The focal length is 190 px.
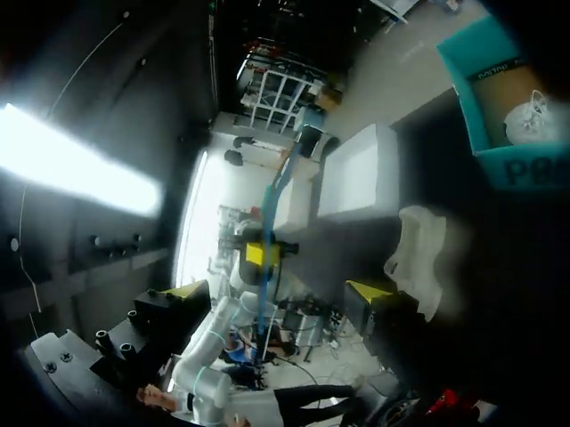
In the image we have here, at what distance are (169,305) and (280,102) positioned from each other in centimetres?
453.1

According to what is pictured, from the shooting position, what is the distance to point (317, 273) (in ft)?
2.944

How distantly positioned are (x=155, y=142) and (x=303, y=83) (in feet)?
10.138

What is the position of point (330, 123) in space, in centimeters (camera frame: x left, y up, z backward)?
(-94.8, 167.4, -306.9)

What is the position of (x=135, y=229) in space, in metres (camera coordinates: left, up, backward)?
(2.975, -0.321, -3.077)

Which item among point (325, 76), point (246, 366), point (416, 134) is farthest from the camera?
point (246, 366)

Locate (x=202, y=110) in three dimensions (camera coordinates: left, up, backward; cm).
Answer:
(202.4, 275.0, -414.5)

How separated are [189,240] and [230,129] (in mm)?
3169

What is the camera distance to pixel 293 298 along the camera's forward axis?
2391 millimetres

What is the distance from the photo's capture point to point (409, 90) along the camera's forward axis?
3.923 feet

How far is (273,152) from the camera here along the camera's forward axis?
4883 mm

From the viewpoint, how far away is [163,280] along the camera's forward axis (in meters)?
4.271

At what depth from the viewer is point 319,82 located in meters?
2.641

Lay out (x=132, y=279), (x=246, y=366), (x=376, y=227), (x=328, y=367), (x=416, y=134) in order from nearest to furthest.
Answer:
(x=416, y=134)
(x=376, y=227)
(x=328, y=367)
(x=132, y=279)
(x=246, y=366)

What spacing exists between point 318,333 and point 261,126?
16.183 ft

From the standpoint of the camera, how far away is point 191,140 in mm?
4470

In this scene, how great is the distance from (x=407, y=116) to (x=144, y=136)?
12.241 ft

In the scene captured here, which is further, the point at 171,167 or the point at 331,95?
the point at 171,167

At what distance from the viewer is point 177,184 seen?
4341mm

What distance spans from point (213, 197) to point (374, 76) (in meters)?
4.279

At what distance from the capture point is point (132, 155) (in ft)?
7.861

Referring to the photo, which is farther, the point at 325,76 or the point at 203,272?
the point at 203,272

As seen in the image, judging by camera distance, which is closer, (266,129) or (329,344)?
(329,344)
